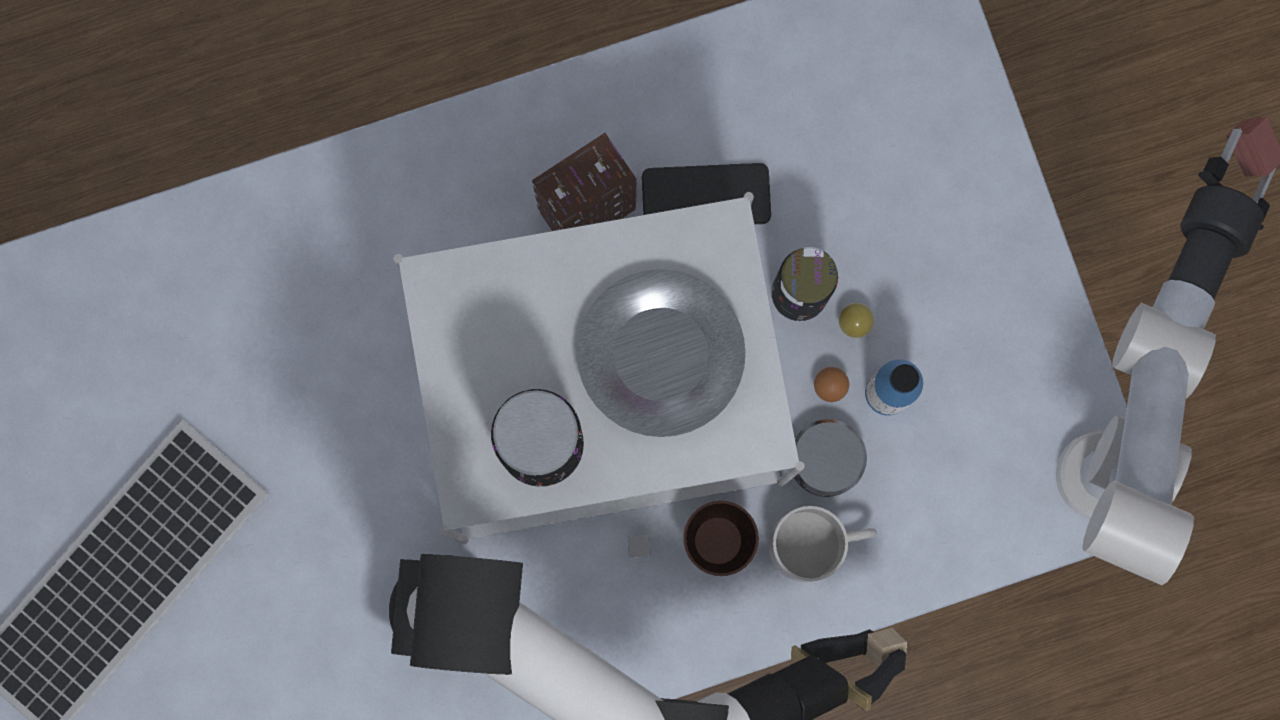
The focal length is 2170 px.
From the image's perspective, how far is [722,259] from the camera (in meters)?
2.188

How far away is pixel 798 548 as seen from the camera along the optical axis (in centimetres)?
242.4

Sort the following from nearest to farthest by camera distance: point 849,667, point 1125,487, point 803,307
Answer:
point 1125,487, point 803,307, point 849,667

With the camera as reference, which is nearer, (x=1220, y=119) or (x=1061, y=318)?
(x=1061, y=318)

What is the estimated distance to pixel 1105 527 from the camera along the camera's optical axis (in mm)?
2082

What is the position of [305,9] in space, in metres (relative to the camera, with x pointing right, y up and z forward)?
(-0.534, 0.560, 3.463)

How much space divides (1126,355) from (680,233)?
488 millimetres

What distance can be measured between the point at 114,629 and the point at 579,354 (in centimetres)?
64.6

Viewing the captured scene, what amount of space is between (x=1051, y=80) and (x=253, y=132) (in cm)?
127.2

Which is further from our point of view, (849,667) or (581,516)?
(849,667)

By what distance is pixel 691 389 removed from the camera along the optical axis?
2.168m

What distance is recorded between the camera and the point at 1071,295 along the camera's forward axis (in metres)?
2.464

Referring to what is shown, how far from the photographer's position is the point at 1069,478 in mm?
2404

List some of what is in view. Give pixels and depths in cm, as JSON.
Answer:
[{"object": "box", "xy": [586, 187], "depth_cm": 229.8}, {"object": "can", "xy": [830, 457], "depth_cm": 240.5}]

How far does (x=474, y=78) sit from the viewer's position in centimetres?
345.1

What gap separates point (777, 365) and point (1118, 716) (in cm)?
141.8

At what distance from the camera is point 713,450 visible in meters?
2.165

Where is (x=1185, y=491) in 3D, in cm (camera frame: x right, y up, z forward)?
(85.1, -20.5, 338.2)
